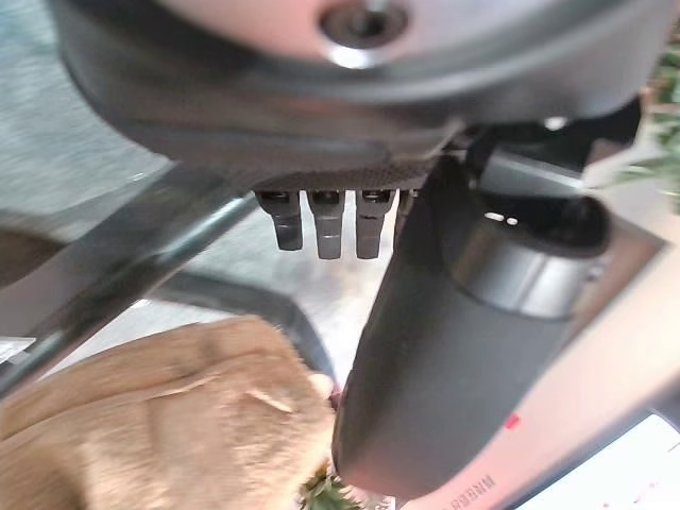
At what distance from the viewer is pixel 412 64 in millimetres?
45

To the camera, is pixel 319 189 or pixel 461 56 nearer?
pixel 461 56

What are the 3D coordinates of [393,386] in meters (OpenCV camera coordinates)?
(0.008, 0.026, 0.069)

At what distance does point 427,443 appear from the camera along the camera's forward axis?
0.243ft

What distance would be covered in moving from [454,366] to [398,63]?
0.171ft

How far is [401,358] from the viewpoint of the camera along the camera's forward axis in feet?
0.220

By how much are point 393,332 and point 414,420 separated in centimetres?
2.1

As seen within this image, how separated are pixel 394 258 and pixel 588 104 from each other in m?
0.041

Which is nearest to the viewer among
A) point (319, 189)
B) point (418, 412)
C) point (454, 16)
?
point (454, 16)

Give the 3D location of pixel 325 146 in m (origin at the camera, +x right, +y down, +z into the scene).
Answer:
(-0.005, -0.021, 0.057)

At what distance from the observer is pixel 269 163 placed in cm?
6.2

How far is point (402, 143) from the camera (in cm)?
5.7

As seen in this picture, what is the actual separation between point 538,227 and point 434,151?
0.024 m

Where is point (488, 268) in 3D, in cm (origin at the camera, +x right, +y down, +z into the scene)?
(2.2, 0.0, 5.3)

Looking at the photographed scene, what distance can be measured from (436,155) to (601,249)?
1.29 inches

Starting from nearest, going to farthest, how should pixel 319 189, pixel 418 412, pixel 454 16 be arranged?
pixel 454 16
pixel 418 412
pixel 319 189

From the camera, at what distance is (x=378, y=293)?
7.6cm

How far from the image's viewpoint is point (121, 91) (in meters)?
0.048

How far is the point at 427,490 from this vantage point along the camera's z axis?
86mm

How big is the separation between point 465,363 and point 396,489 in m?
0.050

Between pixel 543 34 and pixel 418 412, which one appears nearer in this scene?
pixel 543 34

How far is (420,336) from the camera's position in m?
0.063
